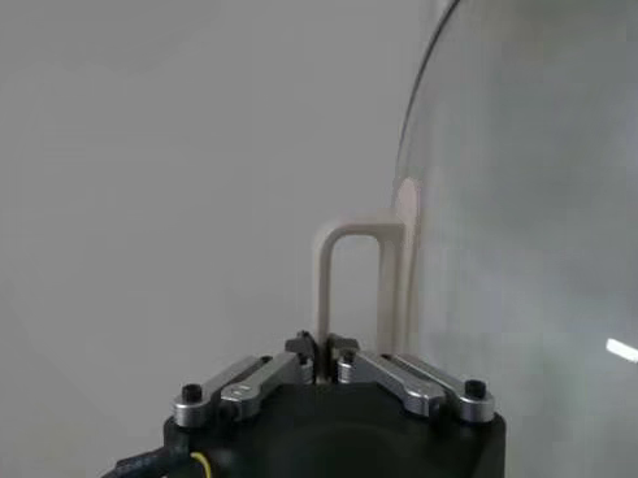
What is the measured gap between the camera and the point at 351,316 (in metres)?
0.616

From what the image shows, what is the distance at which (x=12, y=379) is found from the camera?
610 mm

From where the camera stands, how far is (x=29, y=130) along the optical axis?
53.3 cm

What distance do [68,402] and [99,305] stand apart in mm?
170

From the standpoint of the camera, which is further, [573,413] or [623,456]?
[573,413]

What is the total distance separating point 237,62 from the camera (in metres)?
0.530

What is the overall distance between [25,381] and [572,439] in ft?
2.292

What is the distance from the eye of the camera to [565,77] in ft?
0.846

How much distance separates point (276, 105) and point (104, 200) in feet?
0.862

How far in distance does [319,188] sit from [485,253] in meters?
0.261

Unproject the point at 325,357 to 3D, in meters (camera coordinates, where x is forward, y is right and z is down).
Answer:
(0.231, 0.003, 0.064)

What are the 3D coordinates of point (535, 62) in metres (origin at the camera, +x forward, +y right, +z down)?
(0.290, 0.144, -0.117)

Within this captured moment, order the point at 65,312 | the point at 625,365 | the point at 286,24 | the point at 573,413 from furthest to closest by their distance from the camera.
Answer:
1. the point at 65,312
2. the point at 286,24
3. the point at 573,413
4. the point at 625,365

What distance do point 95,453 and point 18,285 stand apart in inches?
11.52

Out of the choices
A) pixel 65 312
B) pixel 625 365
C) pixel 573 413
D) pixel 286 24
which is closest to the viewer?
pixel 625 365

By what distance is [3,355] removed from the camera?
602 mm

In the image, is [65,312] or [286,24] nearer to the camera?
[286,24]

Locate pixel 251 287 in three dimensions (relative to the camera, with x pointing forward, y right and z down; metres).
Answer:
(0.600, -0.096, 0.069)

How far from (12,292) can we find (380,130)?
0.560 m

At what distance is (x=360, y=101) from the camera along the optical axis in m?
0.547

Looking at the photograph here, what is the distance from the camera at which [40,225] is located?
22.16 inches

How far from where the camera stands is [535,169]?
0.958 ft

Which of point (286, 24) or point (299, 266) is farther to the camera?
point (299, 266)
